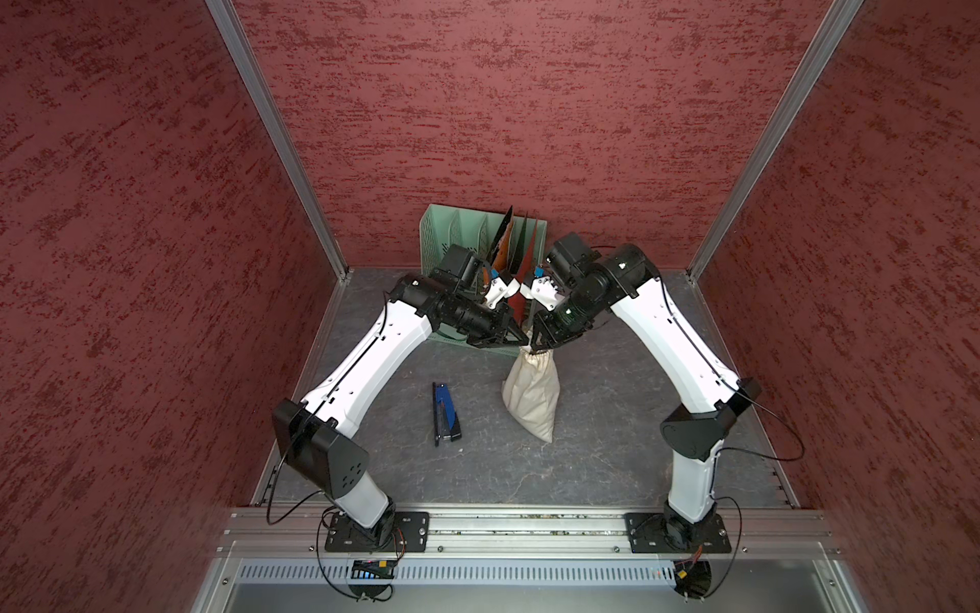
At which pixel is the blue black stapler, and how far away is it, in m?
(446, 426), 0.872 m
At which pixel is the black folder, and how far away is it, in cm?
(491, 252), 84.2 cm
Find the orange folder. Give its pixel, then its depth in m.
(504, 245), 0.868 m
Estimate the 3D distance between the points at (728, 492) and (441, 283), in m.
0.778
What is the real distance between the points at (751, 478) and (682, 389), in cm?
53.7
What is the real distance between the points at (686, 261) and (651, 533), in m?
0.848
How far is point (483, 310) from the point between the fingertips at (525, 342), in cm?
12.1
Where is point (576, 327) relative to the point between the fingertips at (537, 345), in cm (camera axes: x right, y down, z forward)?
5.5, -4.1, -10.1
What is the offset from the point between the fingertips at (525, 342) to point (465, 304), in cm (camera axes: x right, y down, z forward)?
-10.7, -7.3, -9.0
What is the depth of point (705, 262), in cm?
121.6
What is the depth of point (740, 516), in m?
0.718
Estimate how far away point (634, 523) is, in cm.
76.1
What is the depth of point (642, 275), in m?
0.497
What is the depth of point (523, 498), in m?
0.800
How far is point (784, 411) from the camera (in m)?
0.885
